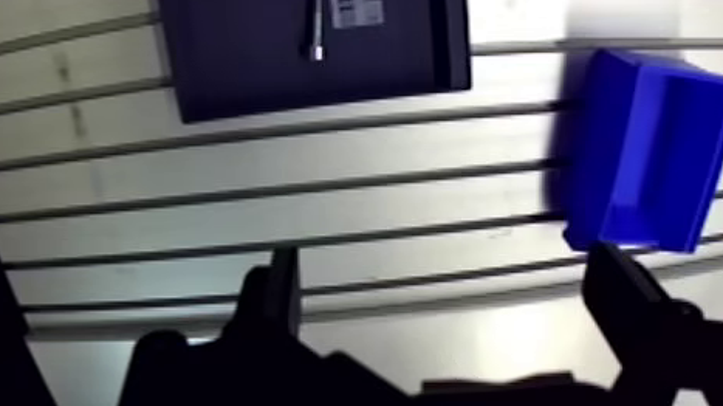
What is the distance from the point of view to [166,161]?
454 millimetres

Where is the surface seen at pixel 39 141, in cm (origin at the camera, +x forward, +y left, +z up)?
(43.7, 26.5, 5.0)

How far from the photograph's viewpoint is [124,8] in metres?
0.40

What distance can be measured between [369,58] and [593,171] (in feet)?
0.63

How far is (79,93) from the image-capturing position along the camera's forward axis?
0.43 m

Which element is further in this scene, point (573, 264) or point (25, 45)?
point (573, 264)

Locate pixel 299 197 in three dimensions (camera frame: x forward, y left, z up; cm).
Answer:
(47.6, 5.0, 0.4)

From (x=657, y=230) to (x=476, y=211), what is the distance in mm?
168

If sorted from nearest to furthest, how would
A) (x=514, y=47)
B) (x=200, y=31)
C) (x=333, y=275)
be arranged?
(x=200, y=31) → (x=514, y=47) → (x=333, y=275)

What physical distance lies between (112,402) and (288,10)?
1.403 ft

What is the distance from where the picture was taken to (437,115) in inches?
17.97

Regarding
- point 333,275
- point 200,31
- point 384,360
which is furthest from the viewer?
point 384,360

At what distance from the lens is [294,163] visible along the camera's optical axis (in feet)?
1.52

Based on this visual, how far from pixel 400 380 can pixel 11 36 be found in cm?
46.4

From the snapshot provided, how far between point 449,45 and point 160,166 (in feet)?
0.80

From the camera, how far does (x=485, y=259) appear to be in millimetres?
514

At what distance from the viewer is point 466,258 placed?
0.51 meters

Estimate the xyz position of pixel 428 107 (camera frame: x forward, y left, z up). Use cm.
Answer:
(45.1, -5.1, 7.3)

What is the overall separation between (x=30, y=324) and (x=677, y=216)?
24.15 inches

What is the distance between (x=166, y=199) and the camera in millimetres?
474

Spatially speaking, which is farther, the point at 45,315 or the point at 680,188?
the point at 45,315

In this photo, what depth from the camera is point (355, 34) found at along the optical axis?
0.41 metres

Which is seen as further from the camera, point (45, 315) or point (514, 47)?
point (45, 315)
